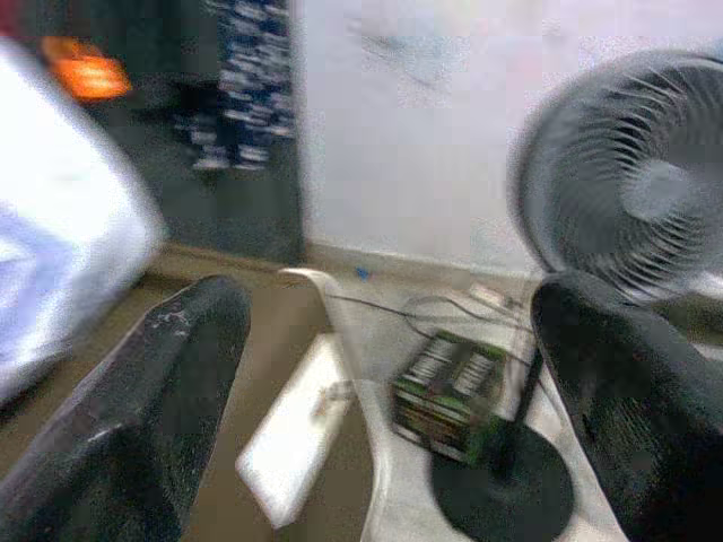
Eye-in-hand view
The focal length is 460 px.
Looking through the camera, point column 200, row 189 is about 0.937 m away.
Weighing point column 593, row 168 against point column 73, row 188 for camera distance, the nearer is point column 73, row 188.
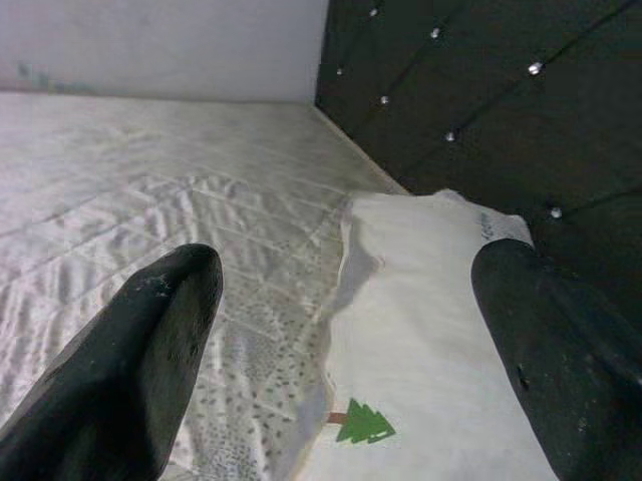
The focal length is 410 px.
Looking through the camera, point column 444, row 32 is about 0.828 m away.
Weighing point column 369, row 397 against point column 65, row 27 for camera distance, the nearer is point column 369, row 397.
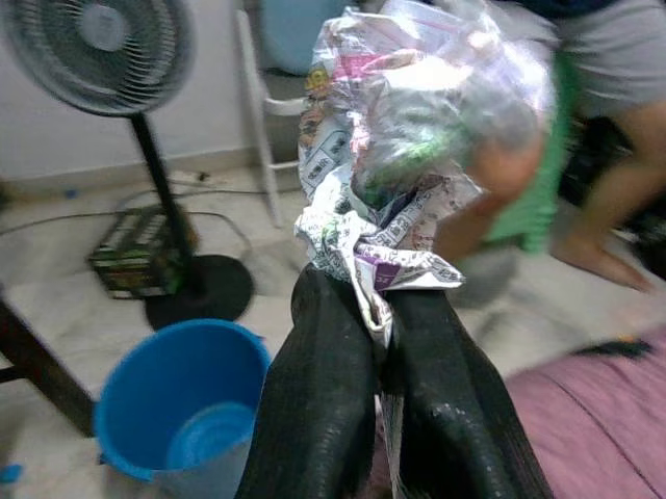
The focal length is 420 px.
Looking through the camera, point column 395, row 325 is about 0.068 m away.
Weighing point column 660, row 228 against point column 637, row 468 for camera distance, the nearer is point column 637, row 468.
